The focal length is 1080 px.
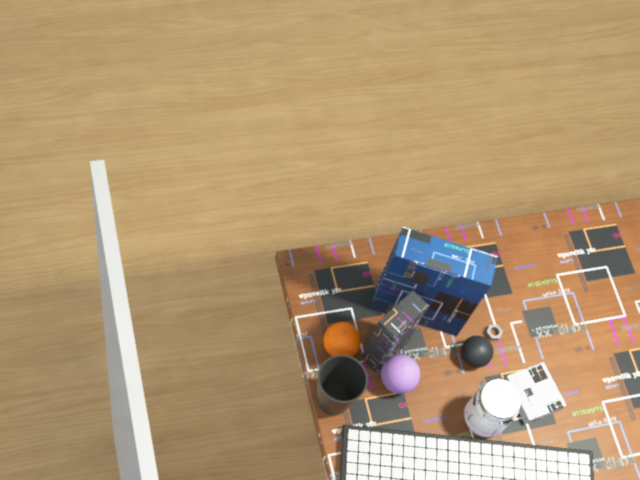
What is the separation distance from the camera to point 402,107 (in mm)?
3292

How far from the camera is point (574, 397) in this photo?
75.04 inches

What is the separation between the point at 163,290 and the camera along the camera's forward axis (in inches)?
114.31

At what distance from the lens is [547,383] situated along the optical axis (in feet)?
6.173

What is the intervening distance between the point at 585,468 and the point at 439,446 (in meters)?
0.254

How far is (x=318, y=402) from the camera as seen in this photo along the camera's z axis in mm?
1814

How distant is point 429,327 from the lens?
1.925 meters

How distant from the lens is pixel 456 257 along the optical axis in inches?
68.89

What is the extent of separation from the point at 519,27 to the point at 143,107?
1.251 m

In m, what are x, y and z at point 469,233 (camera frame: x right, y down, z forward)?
(0.281, -0.012, 2.029)

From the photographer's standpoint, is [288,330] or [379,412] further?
[288,330]

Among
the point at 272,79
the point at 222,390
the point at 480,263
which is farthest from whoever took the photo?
the point at 272,79

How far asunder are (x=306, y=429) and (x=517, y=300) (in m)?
0.974

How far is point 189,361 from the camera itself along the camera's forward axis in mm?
2823

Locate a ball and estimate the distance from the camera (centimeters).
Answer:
(400, 374), 181.0 centimeters

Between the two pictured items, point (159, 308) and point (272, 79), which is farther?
point (272, 79)

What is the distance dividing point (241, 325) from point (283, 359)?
146 mm

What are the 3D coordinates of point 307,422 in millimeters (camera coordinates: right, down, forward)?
(-32, 472, 2793)
